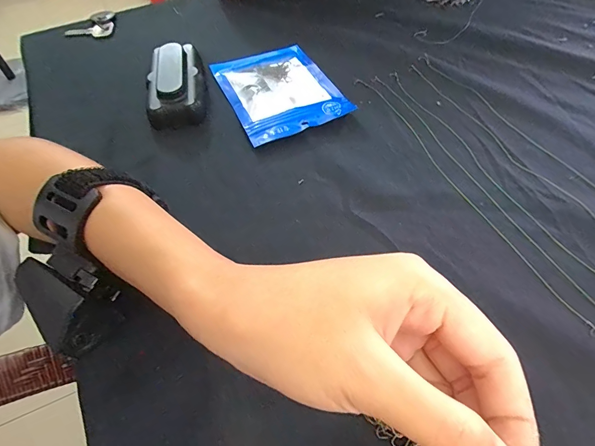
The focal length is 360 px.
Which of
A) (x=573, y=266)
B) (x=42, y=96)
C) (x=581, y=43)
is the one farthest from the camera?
(x=42, y=96)

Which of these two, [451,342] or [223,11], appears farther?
[223,11]

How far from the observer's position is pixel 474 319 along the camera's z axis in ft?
0.40

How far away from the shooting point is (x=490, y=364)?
121mm

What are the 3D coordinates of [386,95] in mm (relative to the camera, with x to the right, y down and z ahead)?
(86, -123, 352)

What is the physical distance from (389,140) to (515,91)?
156mm

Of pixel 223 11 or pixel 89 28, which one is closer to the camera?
pixel 89 28

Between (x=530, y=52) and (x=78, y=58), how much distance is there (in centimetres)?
54.0

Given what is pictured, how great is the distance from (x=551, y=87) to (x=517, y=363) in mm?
345

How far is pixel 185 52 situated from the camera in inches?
14.47

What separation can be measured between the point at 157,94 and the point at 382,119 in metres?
0.20

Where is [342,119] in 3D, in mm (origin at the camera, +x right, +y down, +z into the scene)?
(39, -91, 320)

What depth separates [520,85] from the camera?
14.27 inches

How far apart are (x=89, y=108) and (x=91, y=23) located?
0.15 meters

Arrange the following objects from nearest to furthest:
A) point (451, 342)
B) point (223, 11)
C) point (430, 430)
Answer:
point (430, 430) < point (451, 342) < point (223, 11)

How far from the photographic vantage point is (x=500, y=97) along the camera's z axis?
0.35 meters

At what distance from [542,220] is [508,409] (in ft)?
0.62

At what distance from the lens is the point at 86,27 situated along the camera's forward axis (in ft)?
1.44

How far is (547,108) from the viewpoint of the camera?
0.34 meters

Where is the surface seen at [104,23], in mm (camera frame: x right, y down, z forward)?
(-240, -249, 453)

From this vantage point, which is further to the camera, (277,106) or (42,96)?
(42,96)

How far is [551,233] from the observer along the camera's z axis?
0.26 metres

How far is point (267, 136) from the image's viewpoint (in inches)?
12.19
